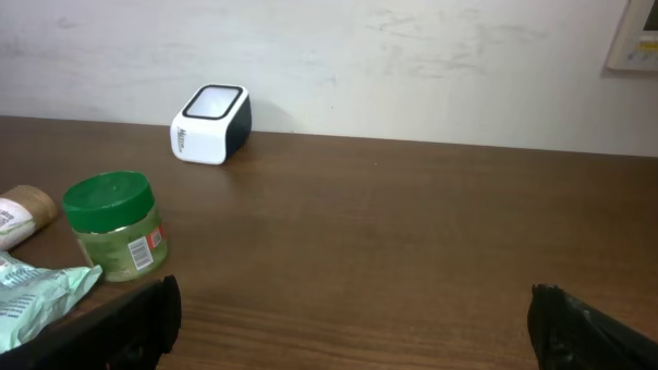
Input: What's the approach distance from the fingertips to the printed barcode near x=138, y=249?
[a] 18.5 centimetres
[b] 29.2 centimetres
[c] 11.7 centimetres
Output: a
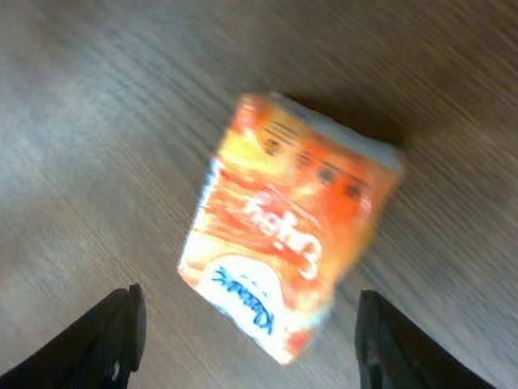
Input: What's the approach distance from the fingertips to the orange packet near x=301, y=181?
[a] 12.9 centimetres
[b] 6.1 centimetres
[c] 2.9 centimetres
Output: c
